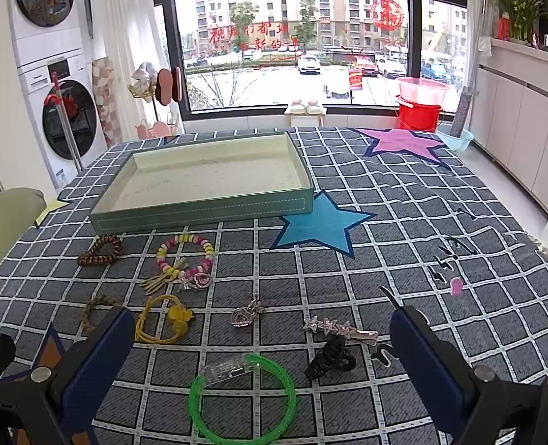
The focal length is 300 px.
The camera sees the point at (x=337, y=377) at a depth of 0.201 meters.
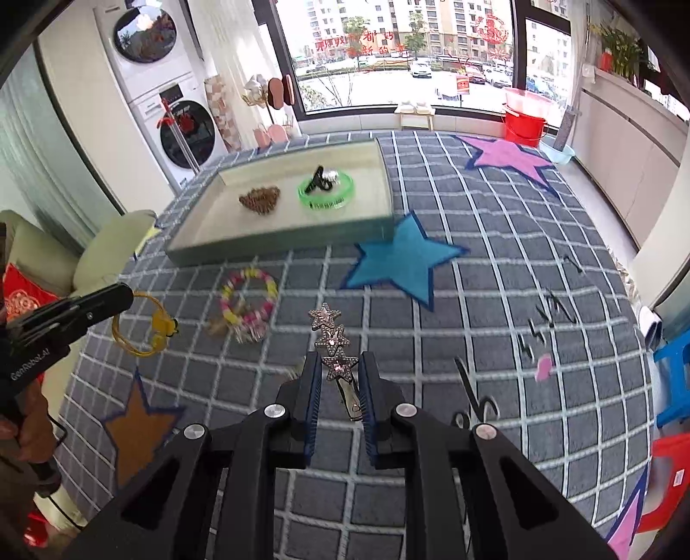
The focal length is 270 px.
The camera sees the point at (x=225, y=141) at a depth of 1.638 meters.
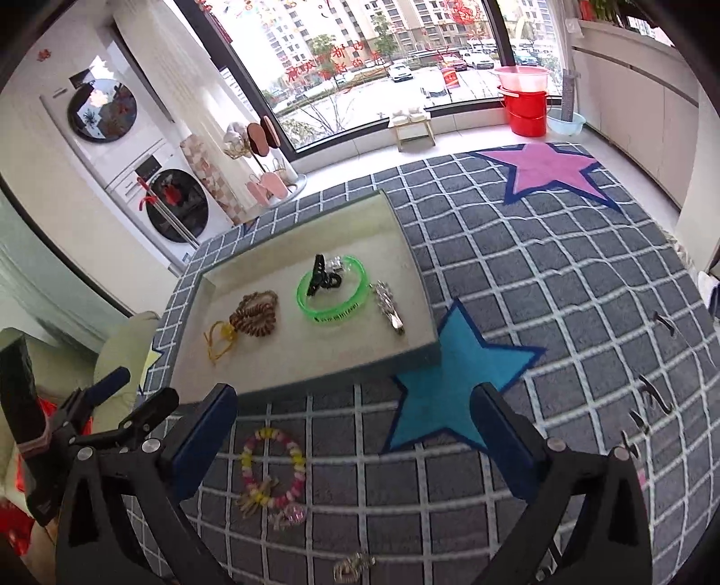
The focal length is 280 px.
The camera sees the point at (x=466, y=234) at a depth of 0.261 meters.
